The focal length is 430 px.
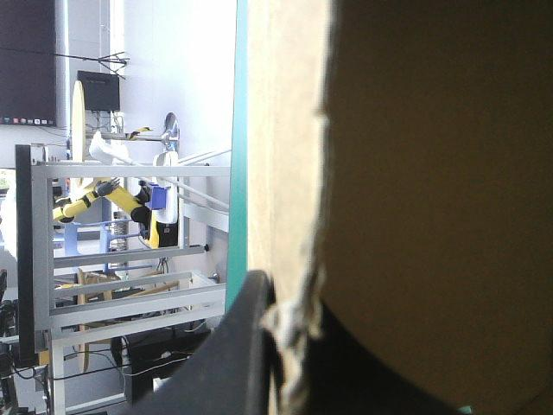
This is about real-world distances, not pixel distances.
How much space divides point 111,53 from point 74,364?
2446 millimetres

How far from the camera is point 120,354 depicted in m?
1.401

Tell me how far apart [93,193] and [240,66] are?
154.0cm

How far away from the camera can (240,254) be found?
53.3 cm

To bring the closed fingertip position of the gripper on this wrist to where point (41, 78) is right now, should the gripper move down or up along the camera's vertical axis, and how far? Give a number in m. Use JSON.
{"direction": "up", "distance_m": 0.777}

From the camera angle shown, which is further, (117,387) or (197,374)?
(117,387)

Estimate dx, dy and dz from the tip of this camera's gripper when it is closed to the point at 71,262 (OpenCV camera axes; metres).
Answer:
(-0.805, 0.273, 1.595)

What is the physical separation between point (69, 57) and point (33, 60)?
0.753 feet

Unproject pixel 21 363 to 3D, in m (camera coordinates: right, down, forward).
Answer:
(-0.585, 0.413, 1.002)

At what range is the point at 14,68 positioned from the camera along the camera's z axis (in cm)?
290.0

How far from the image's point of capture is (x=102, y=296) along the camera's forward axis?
1.728 m

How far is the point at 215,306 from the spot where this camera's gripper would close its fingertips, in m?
1.432

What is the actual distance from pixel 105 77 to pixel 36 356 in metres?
2.466

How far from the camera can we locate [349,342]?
7.8 centimetres

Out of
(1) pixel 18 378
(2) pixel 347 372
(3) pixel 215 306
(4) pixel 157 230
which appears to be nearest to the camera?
(2) pixel 347 372

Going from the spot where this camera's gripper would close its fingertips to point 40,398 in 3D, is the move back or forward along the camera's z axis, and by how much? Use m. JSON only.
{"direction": "forward", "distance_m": 0.985}

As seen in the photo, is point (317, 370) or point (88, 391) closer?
point (317, 370)

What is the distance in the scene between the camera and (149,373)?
4.604 feet

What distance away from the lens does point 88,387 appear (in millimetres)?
1350

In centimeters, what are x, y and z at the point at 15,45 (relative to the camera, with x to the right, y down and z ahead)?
(-172.8, -94.7, 290.2)

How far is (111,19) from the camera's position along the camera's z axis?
317.5cm

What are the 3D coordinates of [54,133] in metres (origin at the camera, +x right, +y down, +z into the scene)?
(-1.523, -0.365, 2.997)

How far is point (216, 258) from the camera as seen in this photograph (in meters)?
1.825

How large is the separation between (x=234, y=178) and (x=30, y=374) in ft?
3.079

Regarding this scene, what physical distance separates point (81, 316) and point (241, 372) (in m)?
1.211

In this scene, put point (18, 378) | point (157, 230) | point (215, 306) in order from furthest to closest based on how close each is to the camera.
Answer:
point (157, 230)
point (215, 306)
point (18, 378)

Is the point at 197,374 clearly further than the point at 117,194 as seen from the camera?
No
